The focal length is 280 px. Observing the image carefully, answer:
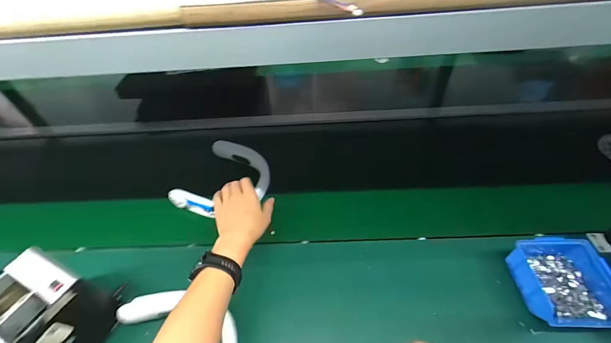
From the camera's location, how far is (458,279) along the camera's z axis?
0.53 m

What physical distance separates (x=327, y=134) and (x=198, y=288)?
0.62m

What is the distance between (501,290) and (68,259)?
90.4 cm

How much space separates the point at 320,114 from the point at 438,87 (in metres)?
0.86

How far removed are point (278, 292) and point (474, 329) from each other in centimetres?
50.8

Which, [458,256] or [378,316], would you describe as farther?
[378,316]

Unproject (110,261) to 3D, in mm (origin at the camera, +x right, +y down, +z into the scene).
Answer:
(-474, 220, 683)

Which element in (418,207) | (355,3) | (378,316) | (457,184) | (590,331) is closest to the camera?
(355,3)

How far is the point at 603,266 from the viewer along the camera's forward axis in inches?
19.49

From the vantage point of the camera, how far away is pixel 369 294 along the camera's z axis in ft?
2.30

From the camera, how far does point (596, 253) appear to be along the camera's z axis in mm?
521

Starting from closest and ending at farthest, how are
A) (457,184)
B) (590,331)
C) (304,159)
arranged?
(590,331)
(304,159)
(457,184)

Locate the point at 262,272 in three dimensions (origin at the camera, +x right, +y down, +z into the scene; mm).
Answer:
(-130, 307, 850)

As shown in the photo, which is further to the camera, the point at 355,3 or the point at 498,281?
the point at 498,281

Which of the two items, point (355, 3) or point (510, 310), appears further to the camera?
point (510, 310)

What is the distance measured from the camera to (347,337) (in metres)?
0.73

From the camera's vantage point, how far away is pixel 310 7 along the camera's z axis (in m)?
0.26

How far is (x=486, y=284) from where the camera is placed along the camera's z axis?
0.52m

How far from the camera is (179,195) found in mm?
671

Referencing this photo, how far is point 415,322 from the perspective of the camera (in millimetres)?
599

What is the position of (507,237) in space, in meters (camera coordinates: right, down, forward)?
(0.381, 0.126, 0.529)

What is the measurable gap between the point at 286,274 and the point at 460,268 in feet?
1.57

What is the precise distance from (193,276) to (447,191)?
1001mm
